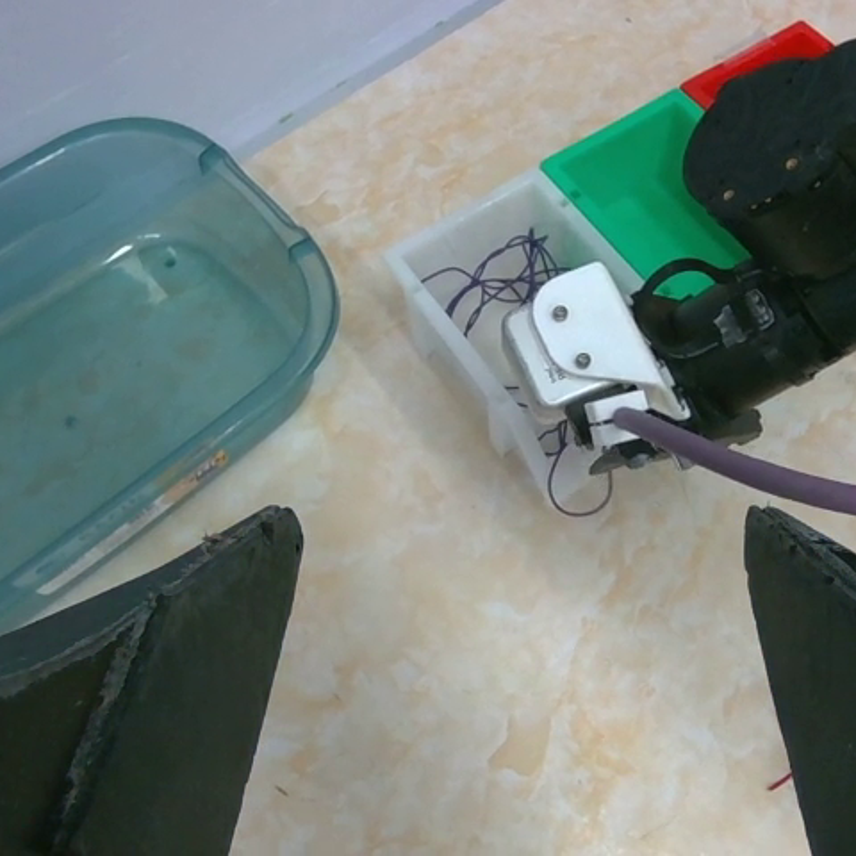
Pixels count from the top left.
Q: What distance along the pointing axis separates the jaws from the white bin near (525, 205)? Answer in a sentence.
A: The fingertips would come level with the white bin near (525, 205) after a forward move of 35.2 cm.
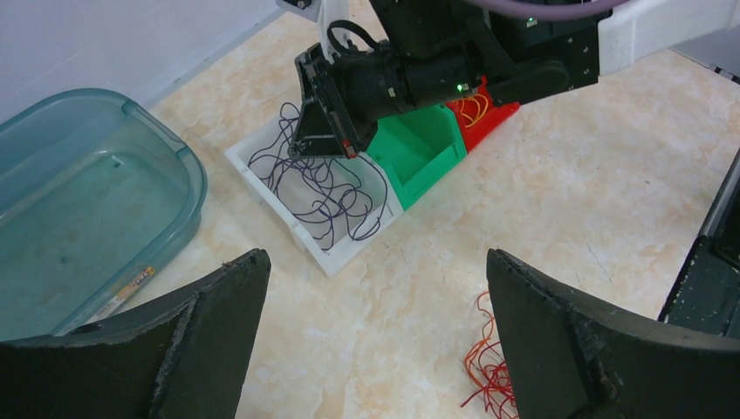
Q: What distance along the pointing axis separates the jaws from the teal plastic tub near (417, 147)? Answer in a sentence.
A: The fingertips would come level with the teal plastic tub near (417, 147) after a forward move of 33.0 cm.
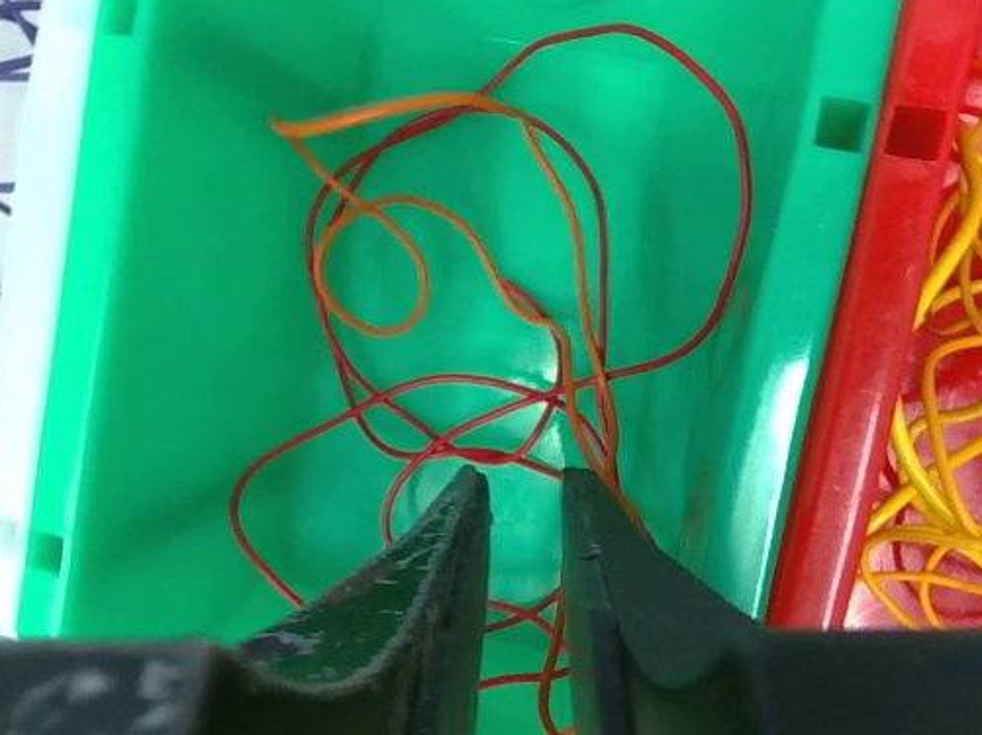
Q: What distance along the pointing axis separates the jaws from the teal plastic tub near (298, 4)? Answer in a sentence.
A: The fingertips would come level with the teal plastic tub near (298, 4) after a forward move of 7.9 cm.
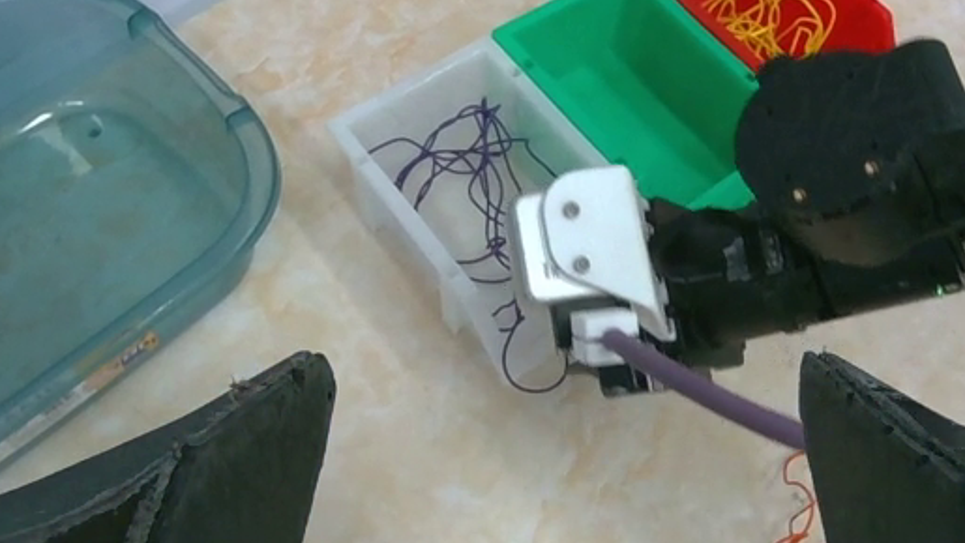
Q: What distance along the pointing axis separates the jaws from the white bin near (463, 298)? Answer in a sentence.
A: The fingertips would come level with the white bin near (463, 298) after a forward move of 18.8 cm.
